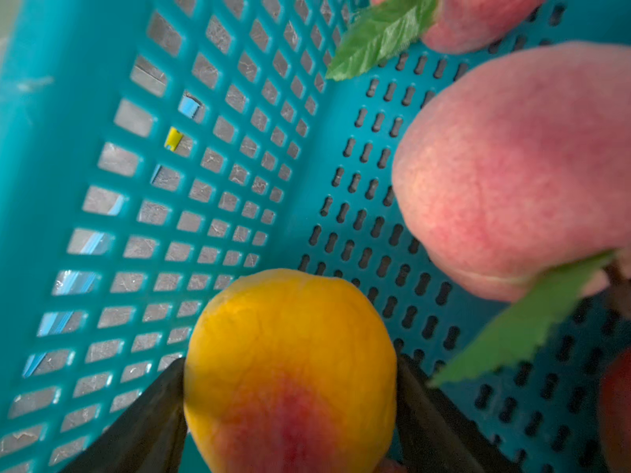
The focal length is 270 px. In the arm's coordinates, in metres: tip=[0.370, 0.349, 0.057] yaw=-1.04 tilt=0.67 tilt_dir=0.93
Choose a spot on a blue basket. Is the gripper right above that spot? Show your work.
Blue basket: pixel (40, 122)
Spot straight below the gripper: (292, 380)
Gap right in the image ≈ -0.036 m
Gap up in the image ≈ 0.064 m
Image right, in the arm's axes = (cos(yaw), sin(yaw)) = (cos(-1.04), sin(-1.04)) = (0.506, -0.862)
Image up, in the arm's axes = (-sin(yaw), cos(yaw)) = (0.862, 0.506)
Move = gap right × image right + gap up × image up = -0.036 × (0.506, -0.862) + 0.064 × (0.862, 0.506) = (0.037, 0.063) m
Goal = tip + move = (0.370, 0.349) + (0.037, 0.063) = (0.407, 0.412) m
Length of the move = √(0.037² + 0.063²) = 0.073 m
Lined up (within 0.02 m)? 0.073 ≥ 0.02, so no
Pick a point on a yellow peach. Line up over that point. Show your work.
Yellow peach: pixel (287, 327)
Spot straight below the gripper: (292, 380)
Gap right in the image ≈ 0.005 m
Gap up in the image ≈ 0.020 m
Image right, in the arm's axes = (cos(yaw), sin(yaw)) = (cos(-1.04), sin(-1.04)) = (0.506, -0.862)
Image up, in the arm's axes = (-sin(yaw), cos(yaw)) = (0.862, 0.506)
Move = gap right × image right + gap up × image up = 0.005 × (0.506, -0.862) + 0.020 × (0.862, 0.506) = (0.020, 0.006) m
Goal = tip + move = (0.370, 0.349) + (0.020, 0.006) = (0.390, 0.355) m
Length of the move = √(0.020² + 0.006²) = 0.021 m
Already lined up (within 0.02 m)? 0.021 ≥ 0.02, so no
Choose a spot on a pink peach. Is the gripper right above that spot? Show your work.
Pink peach: pixel (532, 164)
Spot straight below the gripper: (292, 380)
Gap right in the image ≈ 0.062 m
Gap up in the image ≈ 0.056 m
Image right, in the arm's axes = (cos(yaw), sin(yaw)) = (cos(-1.04), sin(-1.04)) = (0.506, -0.862)
Image up, in the arm's axes = (-sin(yaw), cos(yaw)) = (0.862, 0.506)
Move = gap right × image right + gap up × image up = 0.062 × (0.506, -0.862) + 0.056 × (0.862, 0.506) = (0.080, -0.025) m
Goal = tip + move = (0.370, 0.349) + (0.080, -0.025) = (0.450, 0.324) m
Length of the move = √(0.080² + (-0.025)²) = 0.084 m
Lined up (within 0.02 m)? 0.084 ≥ 0.02, so no
